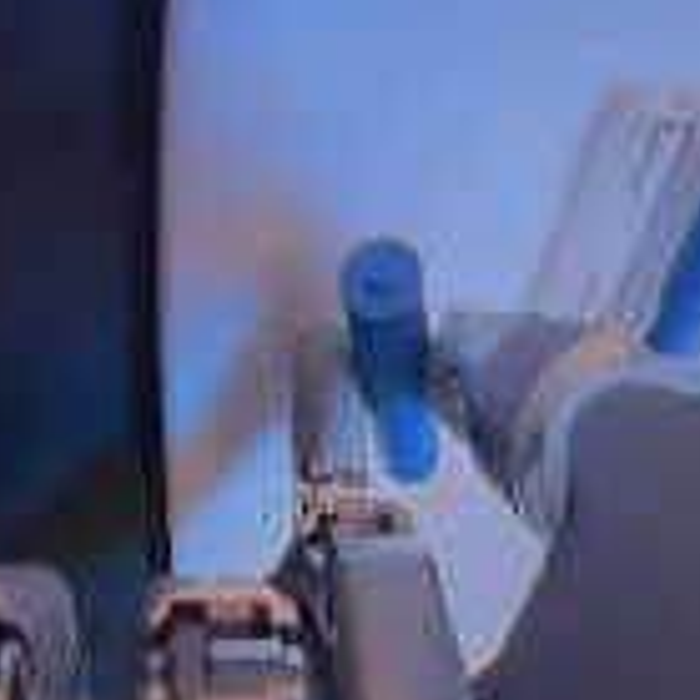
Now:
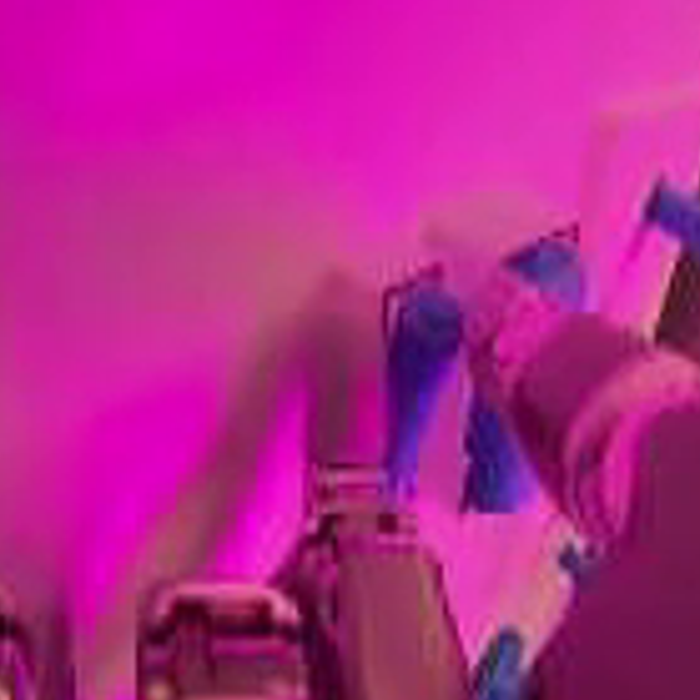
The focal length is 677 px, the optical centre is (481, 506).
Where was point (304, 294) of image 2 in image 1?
[592, 85]
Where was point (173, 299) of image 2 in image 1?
[521, 34]
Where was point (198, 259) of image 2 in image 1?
[546, 12]
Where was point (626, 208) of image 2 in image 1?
out of view
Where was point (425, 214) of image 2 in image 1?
[679, 69]
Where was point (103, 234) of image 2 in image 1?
out of view
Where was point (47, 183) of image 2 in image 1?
out of view
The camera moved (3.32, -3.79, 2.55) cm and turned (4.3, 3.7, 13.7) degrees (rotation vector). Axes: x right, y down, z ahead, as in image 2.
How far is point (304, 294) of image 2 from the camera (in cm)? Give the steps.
In image 1: (592, 85)
Lens distortion: too large to triangulate
Depth by eye ≈ 12.8 cm
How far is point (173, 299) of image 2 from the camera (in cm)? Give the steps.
In image 1: (521, 34)
Lens distortion: too large to triangulate
Depth by eye ≈ 10.2 cm
